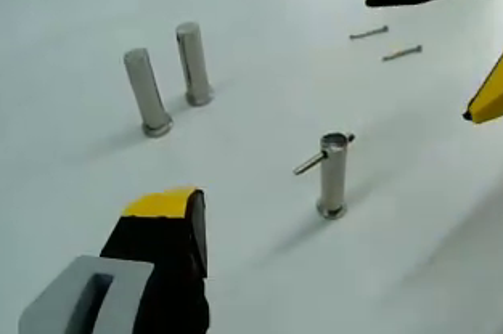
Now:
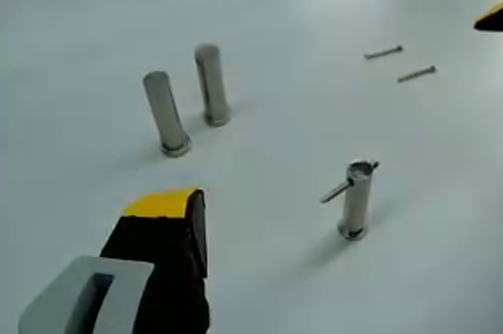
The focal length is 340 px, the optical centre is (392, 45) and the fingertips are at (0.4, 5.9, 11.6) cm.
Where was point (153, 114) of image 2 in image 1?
[135, 96]
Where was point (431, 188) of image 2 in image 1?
[413, 165]
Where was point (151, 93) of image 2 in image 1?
[133, 74]
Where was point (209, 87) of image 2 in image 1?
[191, 66]
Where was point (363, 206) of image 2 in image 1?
[341, 181]
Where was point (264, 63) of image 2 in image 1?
[247, 44]
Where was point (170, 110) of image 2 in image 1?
[152, 91]
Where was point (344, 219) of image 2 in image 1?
[323, 197]
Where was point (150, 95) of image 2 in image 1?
[131, 76]
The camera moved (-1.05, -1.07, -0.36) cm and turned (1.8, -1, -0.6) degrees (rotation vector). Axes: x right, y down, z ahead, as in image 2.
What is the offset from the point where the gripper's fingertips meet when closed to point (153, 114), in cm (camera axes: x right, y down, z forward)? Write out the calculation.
In image 1: (135, 96)
Lens distortion: too large to triangulate
Depth by eye ≈ 19.1 cm
Right of the camera ≈ -16.7 cm
Down from the camera ≈ 4.8 cm
From the fingertips = (right, down, depth) - fingertips = (-16.7, 4.8, 19.1) - (0.4, 5.9, 11.6) = (-17.1, -1.1, 7.5) cm
Between the fingers? no
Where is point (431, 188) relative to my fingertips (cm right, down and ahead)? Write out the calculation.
In image 1: (413, 165)
Lens distortion: too large to triangulate
Depth by eye ≈ 23.5 cm
Right of the camera ≈ 2.9 cm
Down from the camera ≈ 10.6 cm
From the fingertips = (right, down, depth) - fingertips = (2.9, 10.6, 23.5) - (0.4, 5.9, 11.6) = (2.5, 4.7, 11.9) cm
Between the fingers? no
